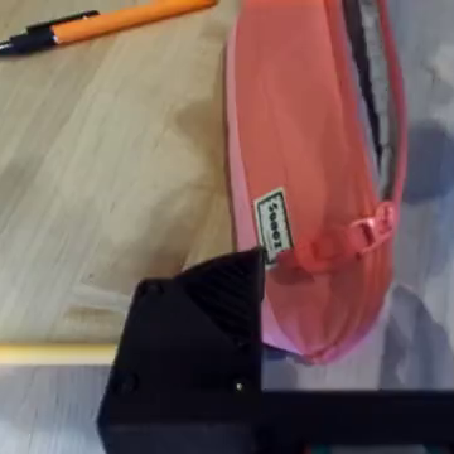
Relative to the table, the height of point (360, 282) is 3.1 in.
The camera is 9.5 in above the table.
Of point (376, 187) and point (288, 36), point (288, 36) is lower.
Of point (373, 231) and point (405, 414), point (405, 414) is higher.
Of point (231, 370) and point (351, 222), point (231, 370) is higher.
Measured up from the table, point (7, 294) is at 0.0 in.
